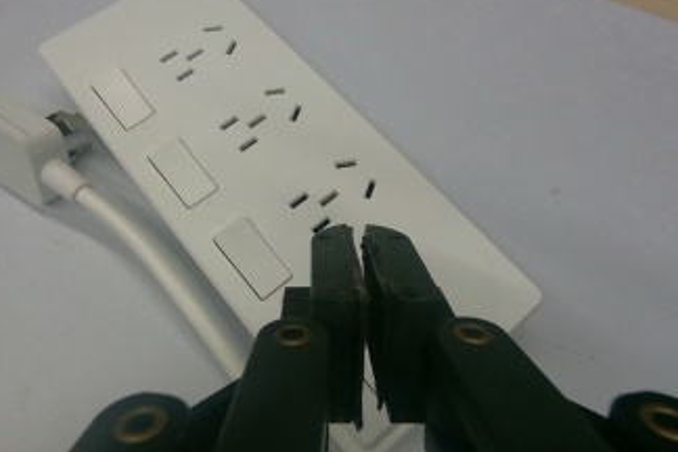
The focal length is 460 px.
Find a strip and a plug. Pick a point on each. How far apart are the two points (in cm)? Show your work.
Strip: at (294, 151), depth ≈ 17.4 cm
Plug: at (15, 147), depth ≈ 16.6 cm
Difference across the image ≈ 10.2 cm
Depth difference = 17.4 − 16.6 = 0.8 cm
Straight-line distance = √(difference across the image² + depth difference²) = √(10.2² + 0.8²) = 10.2 cm
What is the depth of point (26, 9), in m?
0.235
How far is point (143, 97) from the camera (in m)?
0.183
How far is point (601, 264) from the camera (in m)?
0.183
